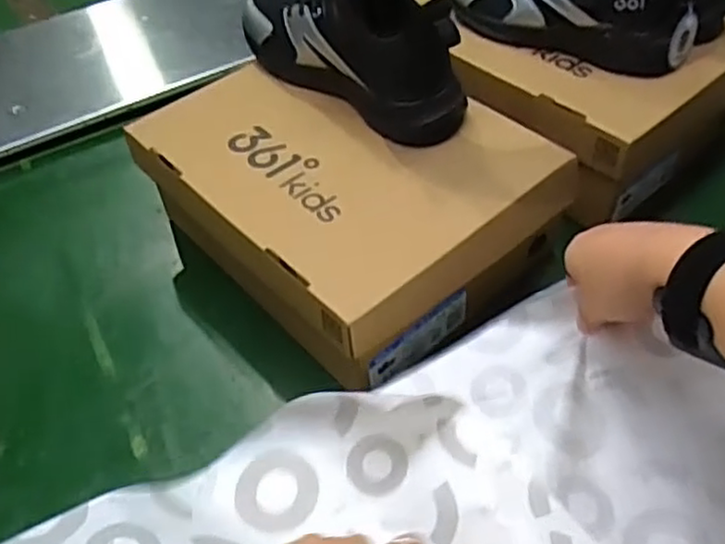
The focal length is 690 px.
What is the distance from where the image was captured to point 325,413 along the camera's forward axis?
0.412m

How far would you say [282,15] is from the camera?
1.864 feet

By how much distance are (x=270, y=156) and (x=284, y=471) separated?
9.92 inches

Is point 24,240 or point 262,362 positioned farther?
point 24,240

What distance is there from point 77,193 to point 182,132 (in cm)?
18.7

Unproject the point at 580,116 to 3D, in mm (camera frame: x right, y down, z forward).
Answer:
(174, -124, 552)

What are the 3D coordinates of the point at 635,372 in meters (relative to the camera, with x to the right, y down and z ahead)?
(0.171, 0.063, 0.433)

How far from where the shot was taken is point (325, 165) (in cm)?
53.6

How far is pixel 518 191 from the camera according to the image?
50.0 centimetres

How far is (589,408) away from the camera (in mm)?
422

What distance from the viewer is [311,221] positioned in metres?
0.501

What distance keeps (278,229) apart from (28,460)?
0.834 feet

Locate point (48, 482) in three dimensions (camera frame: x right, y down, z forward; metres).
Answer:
(-0.227, 0.152, 0.501)

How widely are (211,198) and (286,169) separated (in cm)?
6.2

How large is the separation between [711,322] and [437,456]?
16.3 cm

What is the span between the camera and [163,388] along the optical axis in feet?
1.808

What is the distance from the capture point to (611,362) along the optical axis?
43.7 cm

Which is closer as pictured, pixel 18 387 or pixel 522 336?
pixel 522 336

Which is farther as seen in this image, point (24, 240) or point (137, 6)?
point (137, 6)

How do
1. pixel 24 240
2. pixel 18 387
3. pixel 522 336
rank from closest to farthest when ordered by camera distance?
pixel 522 336
pixel 18 387
pixel 24 240

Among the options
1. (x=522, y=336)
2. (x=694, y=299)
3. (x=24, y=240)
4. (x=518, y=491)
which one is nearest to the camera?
(x=694, y=299)

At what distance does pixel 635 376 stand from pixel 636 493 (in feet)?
0.244

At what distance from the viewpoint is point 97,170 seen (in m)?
0.701
